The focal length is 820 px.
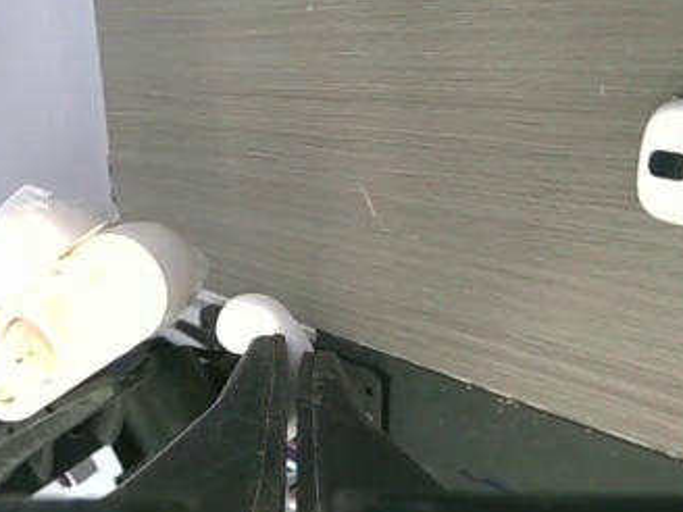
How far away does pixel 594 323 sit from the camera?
16.41 inches

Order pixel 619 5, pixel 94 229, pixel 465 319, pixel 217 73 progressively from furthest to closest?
1. pixel 217 73
2. pixel 465 319
3. pixel 619 5
4. pixel 94 229

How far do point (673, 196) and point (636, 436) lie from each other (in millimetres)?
132

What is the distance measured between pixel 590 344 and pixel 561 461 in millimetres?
72

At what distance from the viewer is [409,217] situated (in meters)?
0.49

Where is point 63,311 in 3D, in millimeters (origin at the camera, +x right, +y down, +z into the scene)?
(-59, 12, 169)

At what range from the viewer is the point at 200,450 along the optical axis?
0.09 metres

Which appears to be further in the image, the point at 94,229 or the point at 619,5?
the point at 619,5

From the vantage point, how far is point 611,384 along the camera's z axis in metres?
0.42

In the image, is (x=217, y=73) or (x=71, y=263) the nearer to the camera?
(x=71, y=263)

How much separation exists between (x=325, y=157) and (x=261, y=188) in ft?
0.24

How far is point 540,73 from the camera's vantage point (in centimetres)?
40.9

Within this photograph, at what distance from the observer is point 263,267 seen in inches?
23.59

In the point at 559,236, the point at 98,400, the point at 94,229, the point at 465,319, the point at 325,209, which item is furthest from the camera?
the point at 325,209

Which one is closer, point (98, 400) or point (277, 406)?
point (277, 406)

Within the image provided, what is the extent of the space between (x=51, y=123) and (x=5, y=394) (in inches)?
24.73

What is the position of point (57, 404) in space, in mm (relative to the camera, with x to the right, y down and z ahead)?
(-68, 36, 192)

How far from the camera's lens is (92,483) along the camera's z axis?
50.0 centimetres

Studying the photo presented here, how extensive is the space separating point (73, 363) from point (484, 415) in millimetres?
344

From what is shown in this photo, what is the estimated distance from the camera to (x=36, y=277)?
16.8 centimetres

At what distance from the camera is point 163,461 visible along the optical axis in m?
0.09

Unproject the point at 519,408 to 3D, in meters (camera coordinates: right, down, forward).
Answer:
(0.100, 0.086, 0.461)
